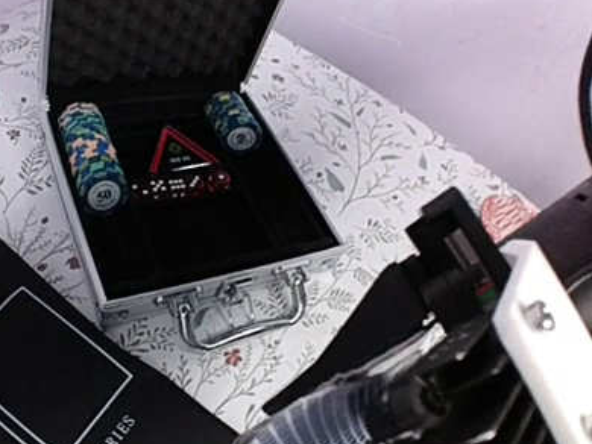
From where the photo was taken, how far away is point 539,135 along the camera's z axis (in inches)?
26.09

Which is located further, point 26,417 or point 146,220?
point 146,220

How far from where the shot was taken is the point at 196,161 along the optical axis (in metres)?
0.45

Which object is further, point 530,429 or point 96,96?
point 96,96

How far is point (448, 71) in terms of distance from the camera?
2.215 feet

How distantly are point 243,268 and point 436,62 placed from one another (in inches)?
18.11

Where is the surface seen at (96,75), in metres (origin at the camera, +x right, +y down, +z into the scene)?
(-0.172, -0.133, 0.420)

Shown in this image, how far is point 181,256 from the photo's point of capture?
38.5 centimetres

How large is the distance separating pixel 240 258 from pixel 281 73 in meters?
0.33

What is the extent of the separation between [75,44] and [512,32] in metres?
0.52

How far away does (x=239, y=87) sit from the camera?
501mm

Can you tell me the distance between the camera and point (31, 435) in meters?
0.26

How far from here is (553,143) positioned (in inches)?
25.92

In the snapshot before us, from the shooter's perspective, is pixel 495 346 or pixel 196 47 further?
pixel 196 47

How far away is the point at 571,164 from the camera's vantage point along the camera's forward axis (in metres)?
0.66

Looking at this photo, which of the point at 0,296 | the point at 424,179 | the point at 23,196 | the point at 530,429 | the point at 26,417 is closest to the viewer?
the point at 530,429

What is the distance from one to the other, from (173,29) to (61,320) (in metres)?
0.26

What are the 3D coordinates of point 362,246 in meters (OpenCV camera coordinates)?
(0.061, 0.022, 0.479)

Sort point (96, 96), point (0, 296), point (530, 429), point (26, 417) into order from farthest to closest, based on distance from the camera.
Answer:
point (96, 96) > point (0, 296) > point (26, 417) > point (530, 429)

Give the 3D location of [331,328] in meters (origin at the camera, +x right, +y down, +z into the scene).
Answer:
(0.029, 0.084, 0.408)

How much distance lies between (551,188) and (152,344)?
608 millimetres

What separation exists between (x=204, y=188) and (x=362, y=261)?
15.6 centimetres

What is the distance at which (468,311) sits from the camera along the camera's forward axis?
14.8 cm
